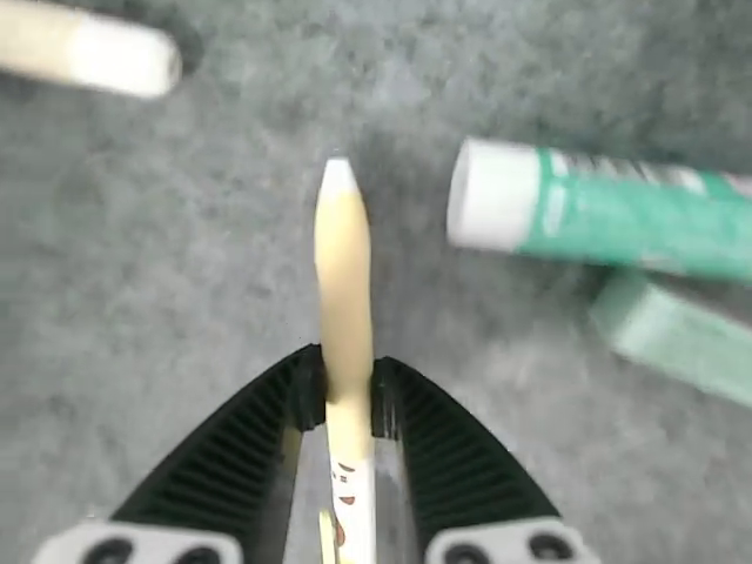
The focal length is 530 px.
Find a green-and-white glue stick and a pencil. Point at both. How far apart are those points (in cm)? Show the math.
Green-and-white glue stick: pixel (602, 210), depth ≈ 9.7 cm
Pencil: pixel (343, 240), depth ≈ 10.9 cm
Difference in the image plane ≈ 4.8 cm
Depth difference = 10.9 − 9.7 = 1.2 cm
Straight-line distance = √(difference in the image plane² + depth difference²) = √(4.8² + 1.2²) = 4.9 cm
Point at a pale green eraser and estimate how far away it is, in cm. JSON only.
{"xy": [683, 328], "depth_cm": 10.9}
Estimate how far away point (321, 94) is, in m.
0.108
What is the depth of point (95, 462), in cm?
15.5
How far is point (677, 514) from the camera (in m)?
0.160
